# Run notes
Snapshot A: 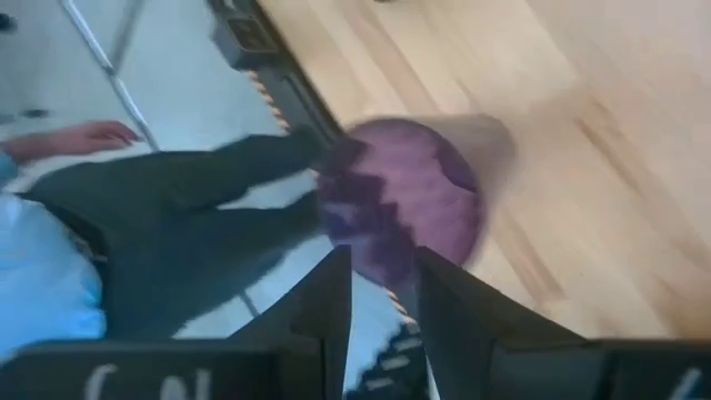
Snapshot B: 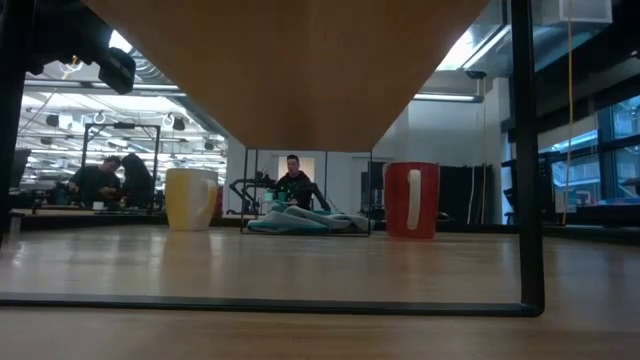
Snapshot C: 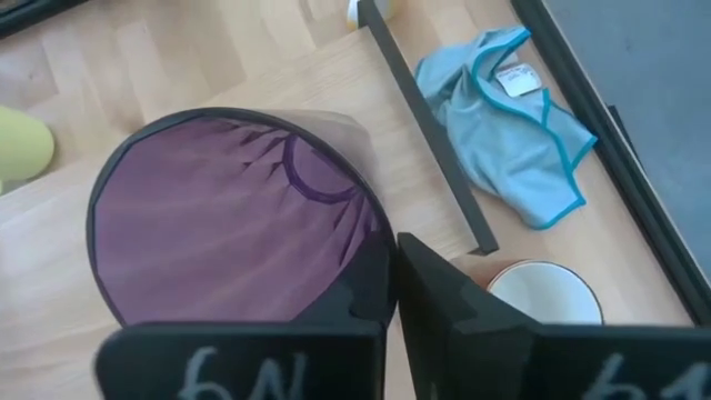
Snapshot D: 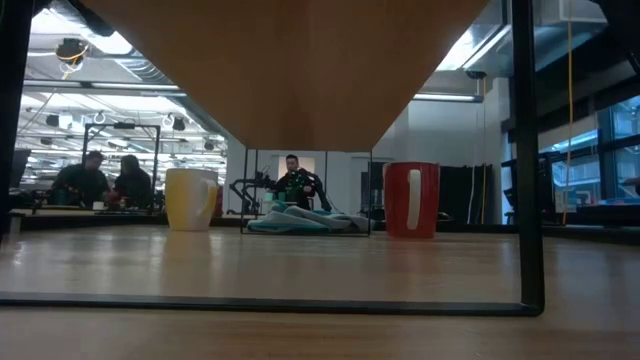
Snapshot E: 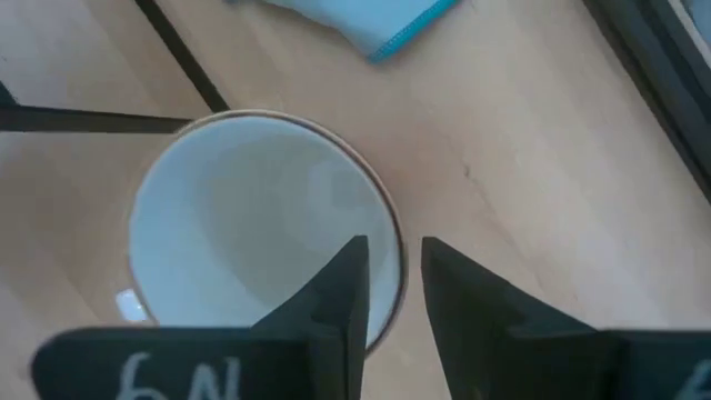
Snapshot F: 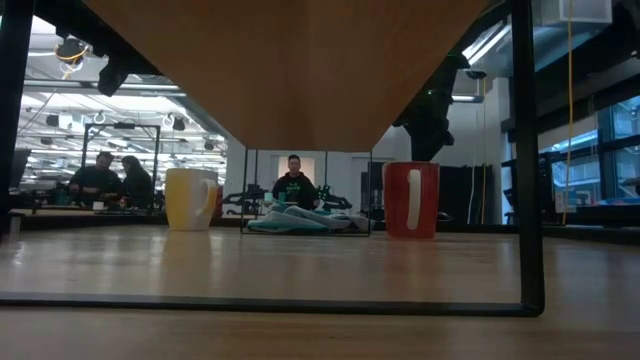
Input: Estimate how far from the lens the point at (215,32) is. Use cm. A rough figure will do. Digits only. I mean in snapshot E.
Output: 22
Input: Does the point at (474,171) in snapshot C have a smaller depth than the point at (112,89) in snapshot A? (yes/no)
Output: yes
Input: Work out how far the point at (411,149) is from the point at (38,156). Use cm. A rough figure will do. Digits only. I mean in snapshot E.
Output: 26
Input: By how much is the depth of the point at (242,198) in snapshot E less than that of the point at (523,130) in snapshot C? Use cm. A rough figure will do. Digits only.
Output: 25
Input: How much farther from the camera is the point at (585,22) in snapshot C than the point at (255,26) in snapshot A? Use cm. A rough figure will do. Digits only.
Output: 95
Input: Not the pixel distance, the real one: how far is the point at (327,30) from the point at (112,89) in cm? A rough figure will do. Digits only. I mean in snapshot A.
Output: 221
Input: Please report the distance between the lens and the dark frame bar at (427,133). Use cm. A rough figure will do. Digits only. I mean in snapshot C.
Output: 25
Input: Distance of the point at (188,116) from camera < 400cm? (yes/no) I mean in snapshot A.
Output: yes
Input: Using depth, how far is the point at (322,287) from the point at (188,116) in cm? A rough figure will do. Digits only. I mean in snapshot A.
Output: 190
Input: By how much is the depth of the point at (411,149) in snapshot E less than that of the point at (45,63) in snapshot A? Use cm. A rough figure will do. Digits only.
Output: 215
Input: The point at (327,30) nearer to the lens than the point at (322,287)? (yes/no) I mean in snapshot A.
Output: no
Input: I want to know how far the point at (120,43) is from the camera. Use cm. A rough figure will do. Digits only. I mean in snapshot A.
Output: 189
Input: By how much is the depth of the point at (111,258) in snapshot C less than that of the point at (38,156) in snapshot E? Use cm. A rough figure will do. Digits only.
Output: 13
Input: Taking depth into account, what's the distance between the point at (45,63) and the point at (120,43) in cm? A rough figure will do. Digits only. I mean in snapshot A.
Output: 94
